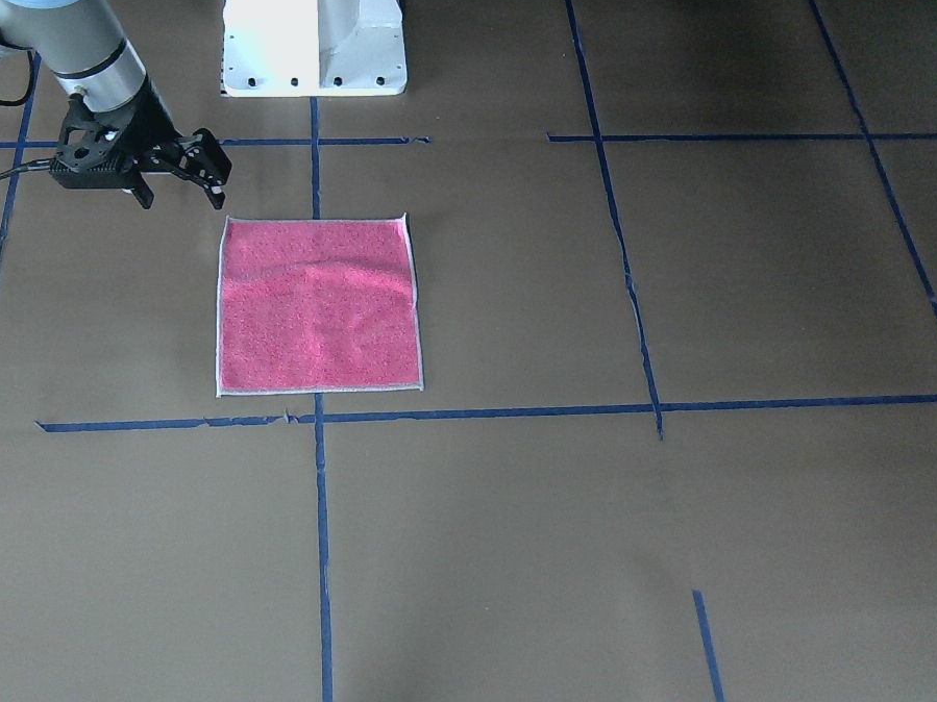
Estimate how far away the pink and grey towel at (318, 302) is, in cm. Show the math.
Opposite edges: (218, 306), (417, 299)
Actual span ≈ 24.6 cm
Span in the image = √((417 - 218)² + (306 - 299)²) = 199 px
Focal length ≈ 720 px
Depth = focal length · actual span / span in the image = 720 · 24.6 / 199 = 89.0 cm
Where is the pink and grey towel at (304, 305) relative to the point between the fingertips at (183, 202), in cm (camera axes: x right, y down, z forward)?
13.7, 11.9, 4.6
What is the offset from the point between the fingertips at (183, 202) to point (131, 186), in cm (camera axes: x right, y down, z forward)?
-5.0, -1.2, -3.2
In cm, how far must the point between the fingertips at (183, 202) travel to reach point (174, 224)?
9.9
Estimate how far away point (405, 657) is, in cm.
73.4
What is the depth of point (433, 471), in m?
0.816
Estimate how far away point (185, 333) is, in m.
0.872
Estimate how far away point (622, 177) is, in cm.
100.0
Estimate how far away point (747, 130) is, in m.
1.037
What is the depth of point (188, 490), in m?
0.792
